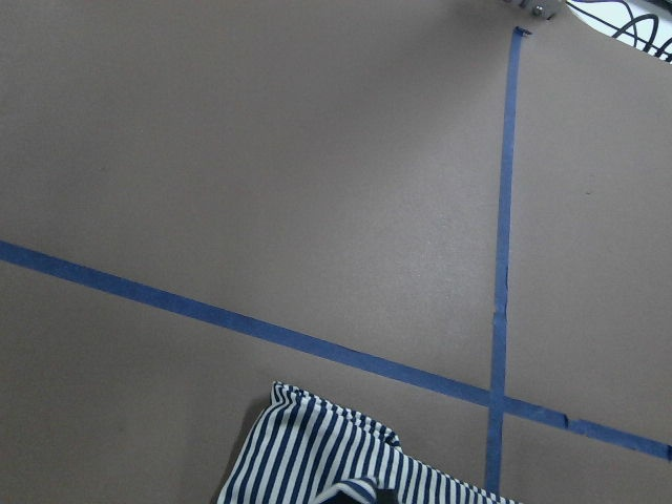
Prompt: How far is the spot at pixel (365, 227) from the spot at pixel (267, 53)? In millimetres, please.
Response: 156

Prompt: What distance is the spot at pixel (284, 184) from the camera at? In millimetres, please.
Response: 322

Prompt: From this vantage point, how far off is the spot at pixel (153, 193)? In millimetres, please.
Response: 295

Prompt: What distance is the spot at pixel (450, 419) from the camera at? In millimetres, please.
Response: 284

